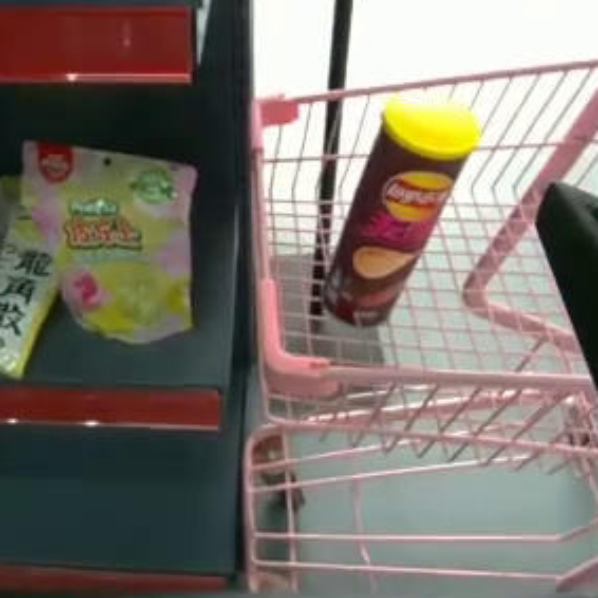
check: width of the yellow lid @ column 432, row 125 < 5cm? Answer: Nope.
